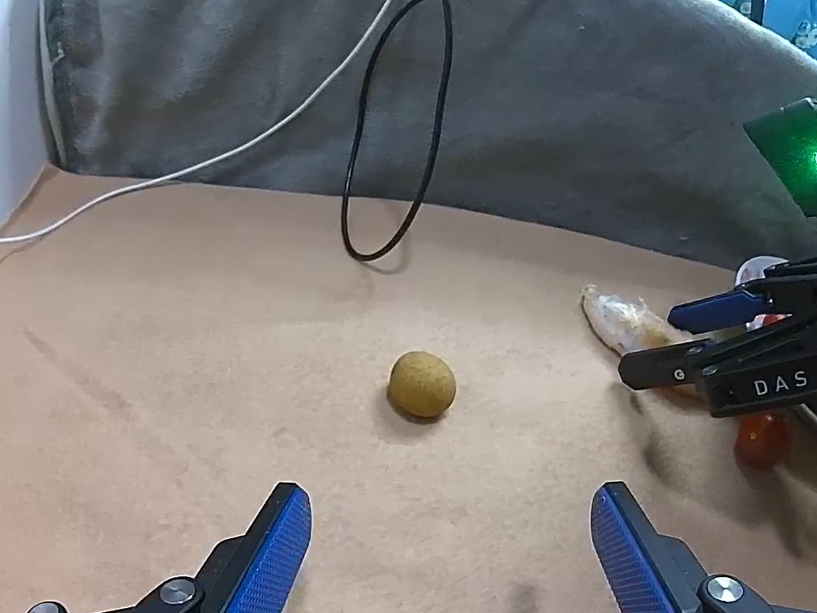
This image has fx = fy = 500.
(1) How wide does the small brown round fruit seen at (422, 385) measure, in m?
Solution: Roughly 0.027 meters.
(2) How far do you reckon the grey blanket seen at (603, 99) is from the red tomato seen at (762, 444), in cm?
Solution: Estimated: 21.3 centimeters.
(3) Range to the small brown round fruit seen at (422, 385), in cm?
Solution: Estimated at 19.3 centimeters.
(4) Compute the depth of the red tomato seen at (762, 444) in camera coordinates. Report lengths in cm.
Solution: 21.4 centimeters from the camera.
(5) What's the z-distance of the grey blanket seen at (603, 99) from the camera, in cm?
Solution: Looks like 26.0 centimeters.
